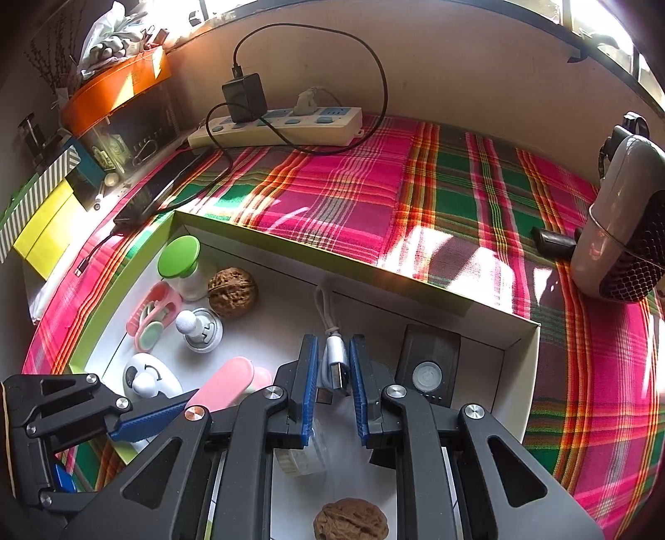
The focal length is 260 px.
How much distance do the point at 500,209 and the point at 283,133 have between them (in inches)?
9.62

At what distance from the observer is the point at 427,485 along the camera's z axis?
0.135ft

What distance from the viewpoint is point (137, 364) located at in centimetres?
11.0

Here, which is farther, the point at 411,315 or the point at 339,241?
the point at 339,241

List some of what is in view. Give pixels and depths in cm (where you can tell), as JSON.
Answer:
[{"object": "short USB cable", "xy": [335, 359]}, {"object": "black power bank", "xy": [430, 366], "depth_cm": 9.7}]

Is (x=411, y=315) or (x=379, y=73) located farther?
(x=379, y=73)

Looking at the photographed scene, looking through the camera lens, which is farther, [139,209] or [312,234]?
[139,209]

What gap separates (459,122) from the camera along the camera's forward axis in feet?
0.90

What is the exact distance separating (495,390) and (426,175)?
19.1 centimetres

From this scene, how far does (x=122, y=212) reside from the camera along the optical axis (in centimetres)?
23.0

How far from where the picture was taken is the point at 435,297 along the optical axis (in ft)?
0.36

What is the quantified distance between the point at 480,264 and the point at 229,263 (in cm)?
17.2

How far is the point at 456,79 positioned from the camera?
0.23 meters

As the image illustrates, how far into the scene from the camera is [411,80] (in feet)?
0.83

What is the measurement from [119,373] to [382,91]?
42.8cm

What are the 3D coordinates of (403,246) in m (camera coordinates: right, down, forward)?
(0.048, -0.022, 0.165)

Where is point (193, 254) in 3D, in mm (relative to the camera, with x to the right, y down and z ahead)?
(-83, -15, 139)

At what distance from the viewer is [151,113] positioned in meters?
0.32
